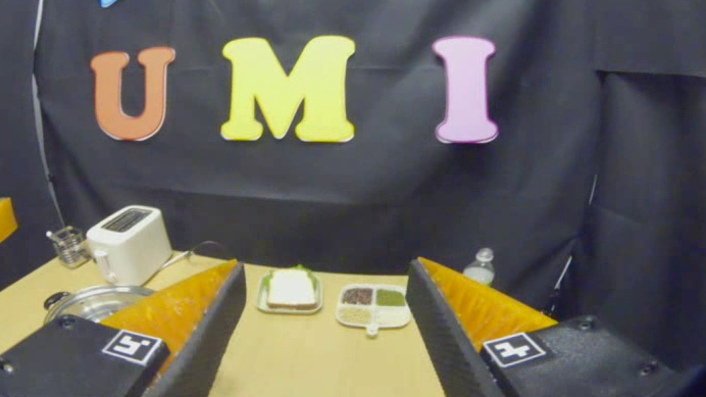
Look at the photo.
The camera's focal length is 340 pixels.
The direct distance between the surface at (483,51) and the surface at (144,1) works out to 946 mm.
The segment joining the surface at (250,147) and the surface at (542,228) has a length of 868 mm.
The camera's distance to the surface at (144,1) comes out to 621 mm.
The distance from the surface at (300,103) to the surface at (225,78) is 210 mm.
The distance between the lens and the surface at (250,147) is 804 mm.
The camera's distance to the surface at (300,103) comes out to 776 mm.
